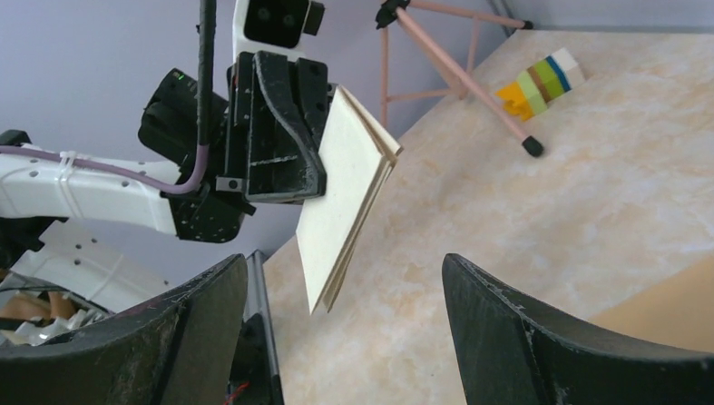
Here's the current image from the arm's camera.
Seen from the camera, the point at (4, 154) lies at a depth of 14.9 inches.
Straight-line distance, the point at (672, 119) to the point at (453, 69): 10.4 inches.
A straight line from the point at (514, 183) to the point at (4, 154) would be 22.3 inches long.
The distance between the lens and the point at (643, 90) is 18.8 inches.
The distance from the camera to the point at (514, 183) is 20.2 inches.
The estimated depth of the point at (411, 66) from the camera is 31.5 inches.
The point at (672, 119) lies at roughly 16.8 inches from the camera.
